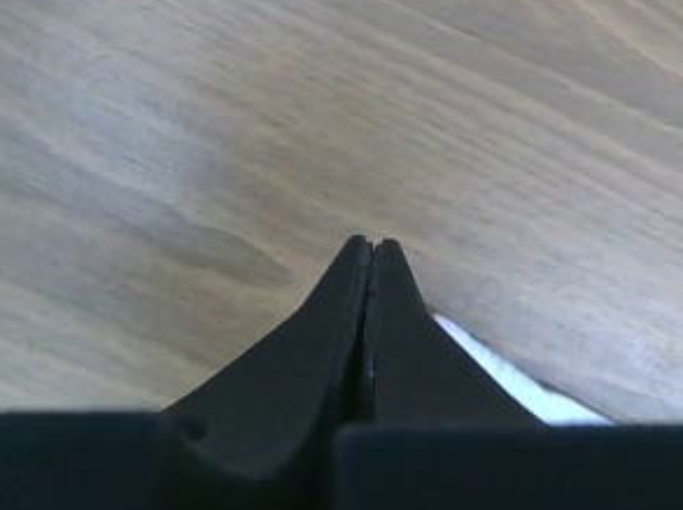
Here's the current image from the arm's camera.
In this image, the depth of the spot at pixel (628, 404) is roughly 21.1 centimetres.
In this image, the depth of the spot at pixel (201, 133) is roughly 19.4 centimetres.
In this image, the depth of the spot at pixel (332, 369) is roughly 9.3 centimetres.
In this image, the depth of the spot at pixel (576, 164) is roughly 20.2 centimetres.
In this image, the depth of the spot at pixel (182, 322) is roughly 20.0 centimetres.
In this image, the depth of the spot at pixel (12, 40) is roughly 18.9 centimetres.
